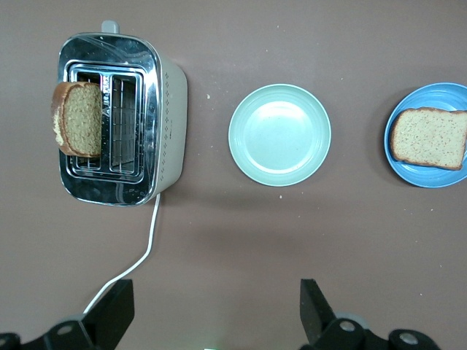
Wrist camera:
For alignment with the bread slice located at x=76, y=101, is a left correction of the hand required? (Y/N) Y
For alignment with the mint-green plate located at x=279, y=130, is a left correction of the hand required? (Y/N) N
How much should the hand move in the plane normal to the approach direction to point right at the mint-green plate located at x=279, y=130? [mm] right: 97 mm, up: 121 mm
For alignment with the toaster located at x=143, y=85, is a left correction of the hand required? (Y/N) Y
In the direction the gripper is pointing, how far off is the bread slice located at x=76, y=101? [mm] approximately 231 mm
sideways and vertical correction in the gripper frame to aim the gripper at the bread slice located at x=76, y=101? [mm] left: 206 mm, up: 146 mm
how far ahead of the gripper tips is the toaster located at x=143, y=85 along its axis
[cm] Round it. approximately 25 cm
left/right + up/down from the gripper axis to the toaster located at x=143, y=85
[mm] left: 120 mm, up: 171 mm
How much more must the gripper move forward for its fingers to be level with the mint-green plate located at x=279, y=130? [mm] approximately 412 mm
